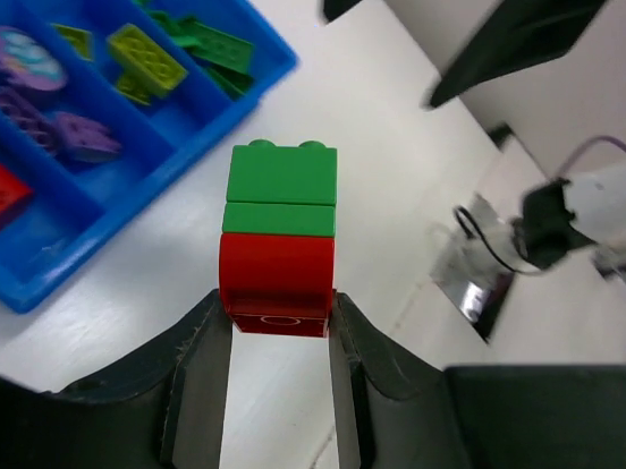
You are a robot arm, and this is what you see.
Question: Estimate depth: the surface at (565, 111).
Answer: 75.6 cm.

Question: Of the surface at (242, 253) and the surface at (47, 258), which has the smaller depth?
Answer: The surface at (242, 253).

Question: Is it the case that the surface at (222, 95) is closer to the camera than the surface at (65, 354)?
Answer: Nope.

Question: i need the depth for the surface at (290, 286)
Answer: 12.4 cm.

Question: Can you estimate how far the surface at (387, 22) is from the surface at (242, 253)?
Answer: 71.7 cm.

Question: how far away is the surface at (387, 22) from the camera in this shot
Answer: 73.2 cm.

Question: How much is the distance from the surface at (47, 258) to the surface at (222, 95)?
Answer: 21.1 cm.

